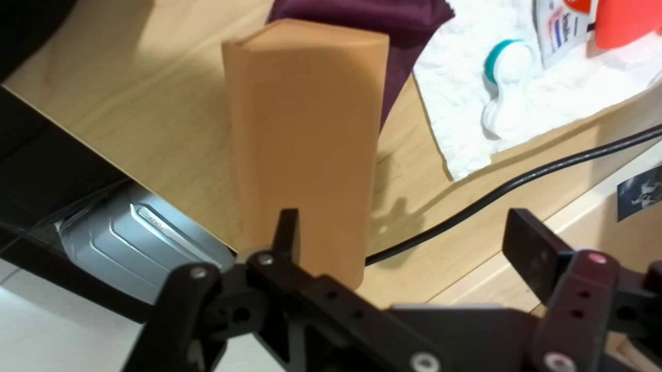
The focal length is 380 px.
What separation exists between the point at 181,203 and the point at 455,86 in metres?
0.200

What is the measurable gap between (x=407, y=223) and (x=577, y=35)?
0.179m

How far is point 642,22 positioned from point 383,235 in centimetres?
22.7

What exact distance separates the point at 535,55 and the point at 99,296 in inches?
48.61

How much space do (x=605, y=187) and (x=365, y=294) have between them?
0.781 feet

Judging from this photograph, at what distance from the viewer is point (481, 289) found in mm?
373

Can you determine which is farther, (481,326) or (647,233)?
(647,233)

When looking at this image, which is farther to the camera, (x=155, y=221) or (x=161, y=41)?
(x=155, y=221)

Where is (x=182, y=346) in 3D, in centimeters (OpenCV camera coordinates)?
(-3.2, 3.4, 8.1)

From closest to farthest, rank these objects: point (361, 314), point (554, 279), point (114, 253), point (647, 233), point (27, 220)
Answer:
point (361, 314)
point (554, 279)
point (647, 233)
point (27, 220)
point (114, 253)

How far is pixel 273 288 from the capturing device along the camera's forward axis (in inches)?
4.03

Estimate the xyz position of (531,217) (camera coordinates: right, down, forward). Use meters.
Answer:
(0.077, 0.012, 0.148)

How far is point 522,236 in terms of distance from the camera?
0.481 feet

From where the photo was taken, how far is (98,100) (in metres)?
0.206

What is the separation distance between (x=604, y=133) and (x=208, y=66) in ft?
1.042

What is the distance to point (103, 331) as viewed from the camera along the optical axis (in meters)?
1.062

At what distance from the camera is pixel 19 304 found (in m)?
0.919

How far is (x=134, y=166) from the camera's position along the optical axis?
0.231m

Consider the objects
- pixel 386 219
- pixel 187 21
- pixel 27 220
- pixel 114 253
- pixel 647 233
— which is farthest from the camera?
pixel 114 253

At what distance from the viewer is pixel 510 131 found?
0.280m

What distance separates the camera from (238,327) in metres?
0.115

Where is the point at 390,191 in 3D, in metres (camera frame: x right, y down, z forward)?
(0.044, 0.004, 0.293)
